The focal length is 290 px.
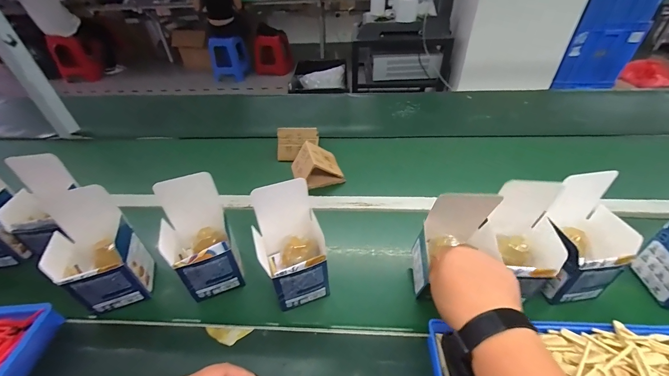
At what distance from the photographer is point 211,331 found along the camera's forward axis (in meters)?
0.43

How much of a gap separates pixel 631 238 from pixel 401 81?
207.8 cm

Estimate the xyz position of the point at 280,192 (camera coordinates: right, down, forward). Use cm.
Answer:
(-7.9, 0.6, 42.2)

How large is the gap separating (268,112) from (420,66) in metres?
1.47

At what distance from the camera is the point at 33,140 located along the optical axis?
808 millimetres

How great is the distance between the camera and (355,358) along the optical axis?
397 mm

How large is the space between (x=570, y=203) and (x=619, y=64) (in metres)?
2.37

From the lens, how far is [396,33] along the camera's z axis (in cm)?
202.0

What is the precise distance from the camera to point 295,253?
0.43m

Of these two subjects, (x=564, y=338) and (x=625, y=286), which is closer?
(x=564, y=338)

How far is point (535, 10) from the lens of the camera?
1848mm

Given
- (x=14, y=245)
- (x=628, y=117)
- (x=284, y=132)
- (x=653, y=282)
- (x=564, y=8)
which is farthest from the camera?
(x=564, y=8)

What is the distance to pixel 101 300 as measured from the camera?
43.3cm

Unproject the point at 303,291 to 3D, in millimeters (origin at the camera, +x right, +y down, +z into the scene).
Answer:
(-47, 155, 435)

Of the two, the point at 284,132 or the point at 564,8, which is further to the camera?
the point at 564,8

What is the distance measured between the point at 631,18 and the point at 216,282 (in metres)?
2.66

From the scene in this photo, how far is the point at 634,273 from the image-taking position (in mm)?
480

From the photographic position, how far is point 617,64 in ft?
6.44

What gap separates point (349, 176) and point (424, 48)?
1545 millimetres

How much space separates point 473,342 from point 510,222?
0.813 feet

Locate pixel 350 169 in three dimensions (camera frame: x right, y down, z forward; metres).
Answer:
(0.047, -0.055, 0.874)

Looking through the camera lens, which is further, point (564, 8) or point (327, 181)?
point (564, 8)

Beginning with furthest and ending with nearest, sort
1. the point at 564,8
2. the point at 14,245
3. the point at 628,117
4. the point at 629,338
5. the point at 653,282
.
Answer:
the point at 564,8 → the point at 628,117 → the point at 14,245 → the point at 653,282 → the point at 629,338
